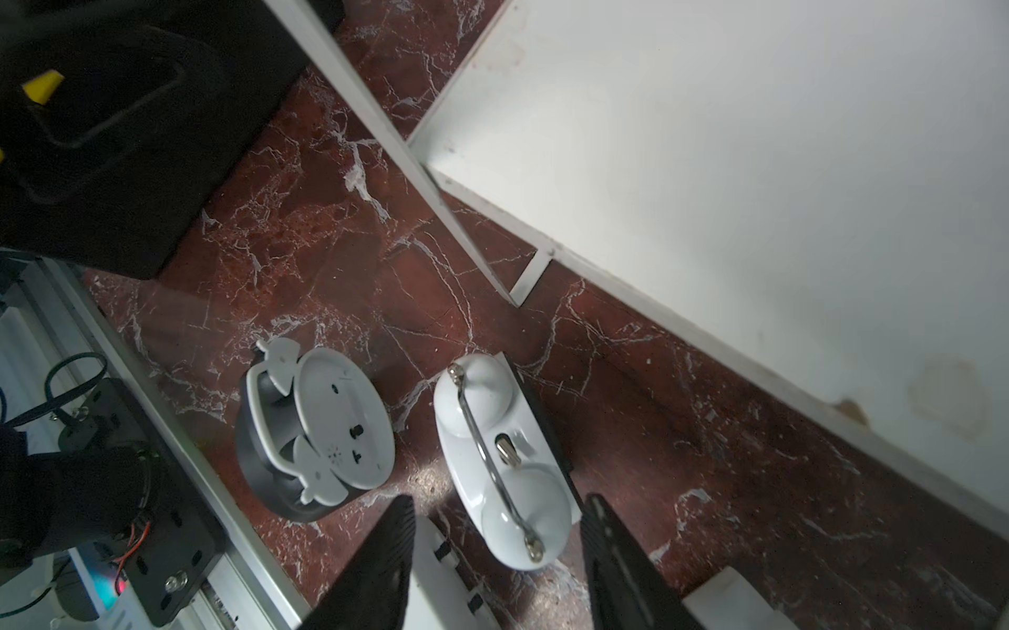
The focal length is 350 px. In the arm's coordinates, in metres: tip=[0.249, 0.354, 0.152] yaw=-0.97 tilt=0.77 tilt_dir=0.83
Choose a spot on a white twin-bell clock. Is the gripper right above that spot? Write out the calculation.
White twin-bell clock: pixel (503, 473)
Where the gripper would land: (522, 484)
Gap right in the picture ≈ -0.008 m
Gap up in the picture ≈ 0.003 m
Picture right, in the arm's axes = (cos(yaw), sin(yaw)) = (cos(-0.97), sin(-0.97)) = (0.565, -0.825)
Picture up, in the arm's axes = (-sin(yaw), cos(yaw)) = (0.825, 0.565)
Move = gap right × picture right + gap up × picture up = -0.008 × (0.565, -0.825) + 0.003 × (0.825, 0.565) = (-0.002, 0.008) m
Goal = tip + move = (0.249, 0.354) + (-0.002, 0.008) = (0.247, 0.362) m
Distance to move = √((-0.002)² + 0.008²) = 0.008 m
Lined up (within 0.02 m)? 0.008 < 0.02, so yes
